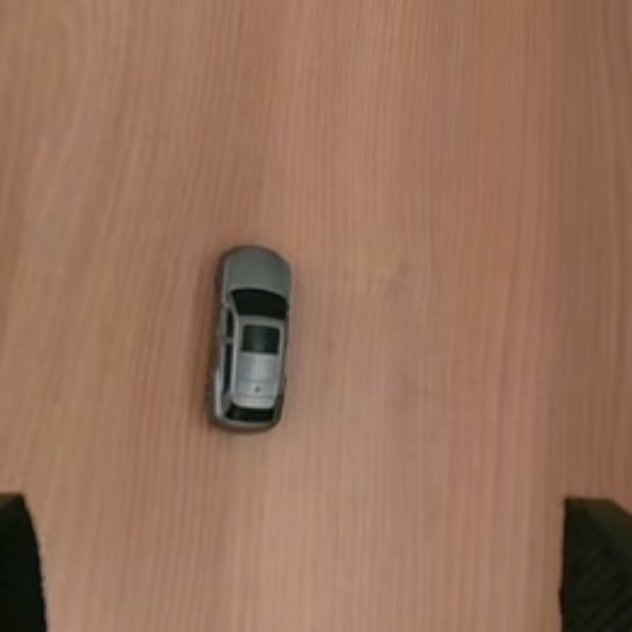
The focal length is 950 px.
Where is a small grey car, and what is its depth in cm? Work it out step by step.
Location: (251, 275)
Endpoints: (245, 431), (257, 250)
Span in pixels = sqrt((257 - 245)^2 + (431 - 250)^2) = 181 px
True span ≈ 6.6 cm
Depth = focal length * true span / span in pixels = 950 * 6.6 / 181 = 34.6 cm
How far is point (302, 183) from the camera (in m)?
0.375
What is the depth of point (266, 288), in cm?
34.1
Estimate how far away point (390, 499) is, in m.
0.363
